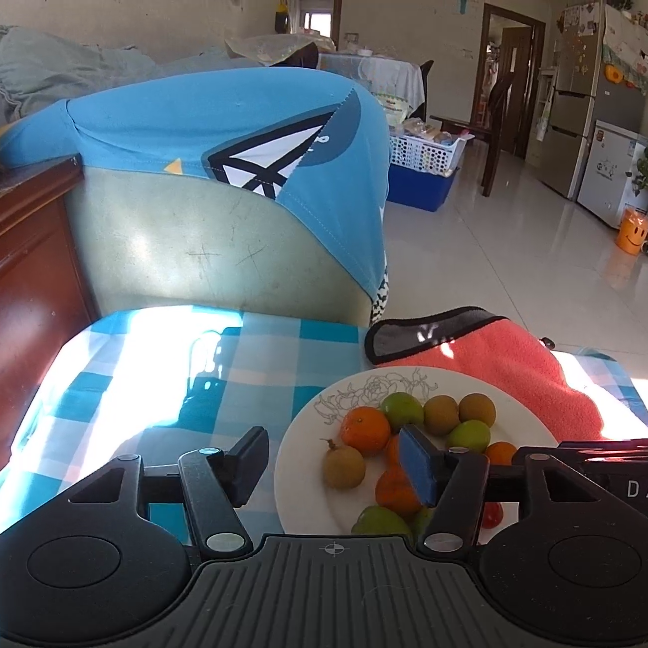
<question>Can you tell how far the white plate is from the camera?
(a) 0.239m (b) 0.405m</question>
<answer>a</answer>
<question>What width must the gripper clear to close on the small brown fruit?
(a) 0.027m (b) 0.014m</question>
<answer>a</answer>
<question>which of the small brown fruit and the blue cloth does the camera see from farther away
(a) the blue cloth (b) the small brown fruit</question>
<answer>a</answer>
